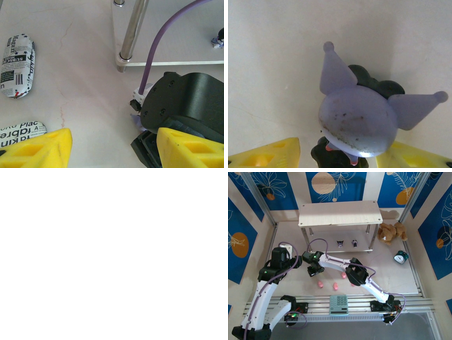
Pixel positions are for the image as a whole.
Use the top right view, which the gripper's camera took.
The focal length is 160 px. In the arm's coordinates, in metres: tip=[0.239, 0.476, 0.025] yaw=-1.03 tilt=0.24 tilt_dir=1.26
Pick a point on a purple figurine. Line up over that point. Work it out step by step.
Purple figurine: at (356, 121)
Going straight down, the gripper lands at: (338, 145)
Gap right in the picture ≈ 0.011 m
Gap up in the picture ≈ 0.030 m
Picture right, in the arm's axes = (cos(yaw), sin(yaw)) = (cos(-1.03), sin(-1.03)) = (0.515, -0.857)
Picture up, in the arm's axes = (-sin(yaw), cos(yaw)) = (0.857, 0.515)
Move = gap right × picture right + gap up × picture up = 0.011 × (0.515, -0.857) + 0.030 × (0.857, 0.515) = (0.031, 0.006) m
New position = tip + move = (0.239, 0.476) + (0.031, 0.006) = (0.270, 0.482) m
Length of the move = √(0.031² + 0.006²) = 0.032 m
Lined up to begin with (within 0.02 m)? 0.032 ≥ 0.02, so no
